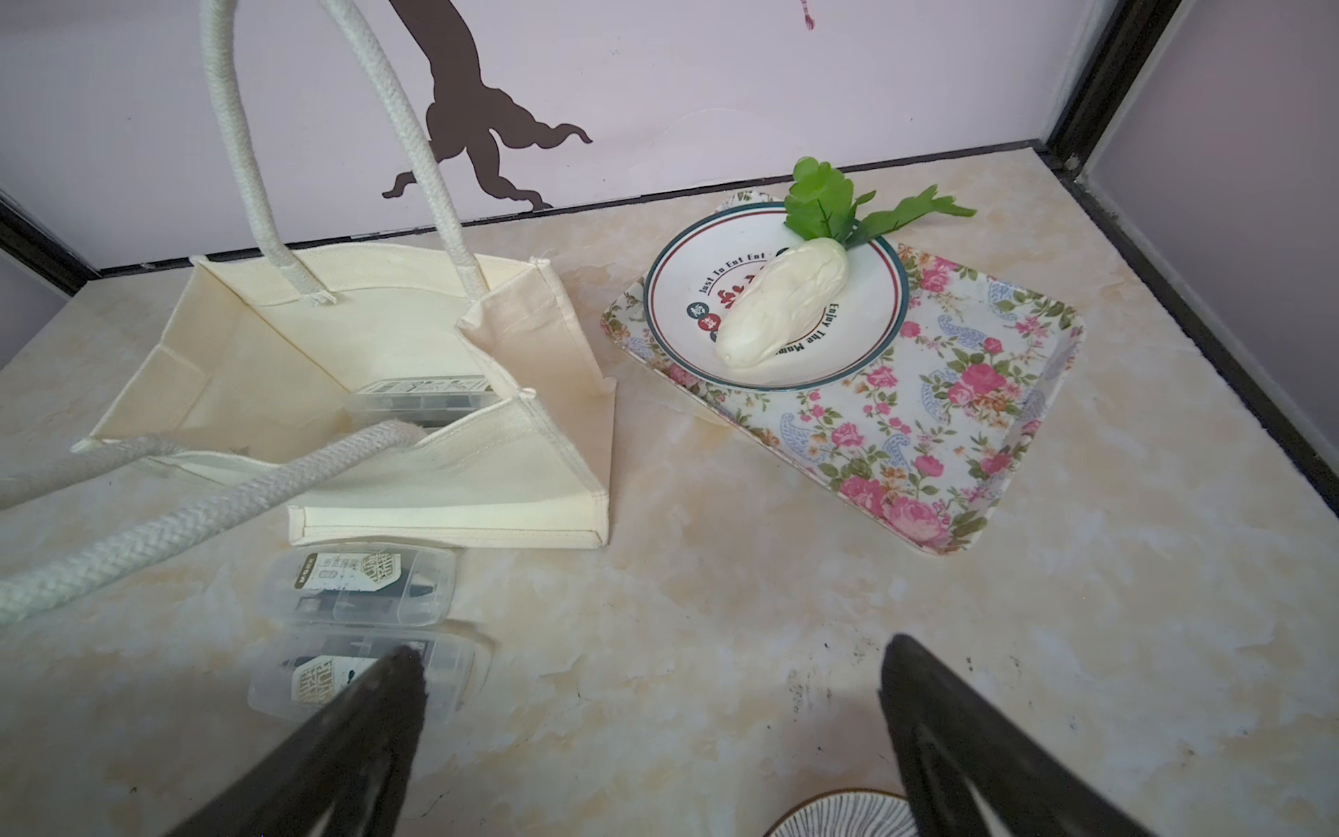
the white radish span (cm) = 12
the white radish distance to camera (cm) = 33
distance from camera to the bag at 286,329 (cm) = 31
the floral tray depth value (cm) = 31
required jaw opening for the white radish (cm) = 5
